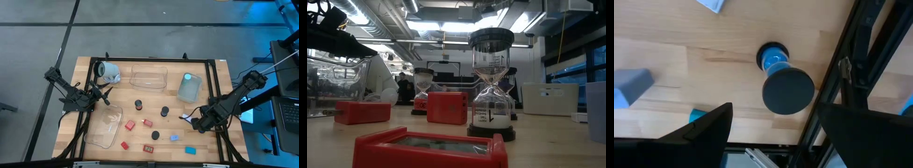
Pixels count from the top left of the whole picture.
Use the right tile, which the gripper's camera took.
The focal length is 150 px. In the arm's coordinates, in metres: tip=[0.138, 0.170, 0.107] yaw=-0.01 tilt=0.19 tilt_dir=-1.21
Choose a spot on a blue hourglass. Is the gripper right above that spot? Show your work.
Blue hourglass: pixel (780, 81)
Spot straight below the gripper: (774, 94)
Offset right in the image ~ 0.005 m
Offset up in the image ~ 0.011 m
Image right, in the arm's axes = (cos(yaw), sin(yaw)) = (cos(-0.01), sin(-0.01)) = (1.000, -0.010)
Image up, in the arm's axes = (-sin(yaw), cos(yaw)) = (0.010, 1.000)
Move = offset right * image right + offset up * image up = 0.005 * (1.000, -0.010) + 0.011 * (0.010, 1.000) = (0.005, 0.011) m
New position = tip + move = (0.138, 0.170) + (0.005, 0.011) = (0.143, 0.181) m
Length of the move = sqrt(0.005**2 + 0.011**2) = 0.012 m
Lined up (within 0.02 m)? 0.012 < 0.02, so yes
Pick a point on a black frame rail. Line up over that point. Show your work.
Black frame rail: pixel (838, 60)
Spot straight below the gripper: (774, 94)
Offset right in the image ~ 0.102 m
Offset up in the image ~ -0.008 m, after correcting for the viewing angle (in raw pixels, the point is above the landing spot)
Image right, in the arm's axes = (cos(yaw), sin(yaw)) = (cos(-0.01), sin(-0.01)) = (1.000, -0.010)
Image up, in the arm's axes = (-sin(yaw), cos(yaw)) = (0.010, 1.000)
Move = offset right * image right + offset up * image up = 0.102 * (1.000, -0.010) + (-0.008) * (0.010, 1.000) = (0.102, -0.009) m
New position = tip + move = (0.138, 0.170) + (0.102, -0.009) = (0.240, 0.161) m
Length of the move = sqrt(0.102**2 + (-0.009)**2) = 0.102 m
Lined up already (within 0.02 m)? 0.102 >= 0.02, so no
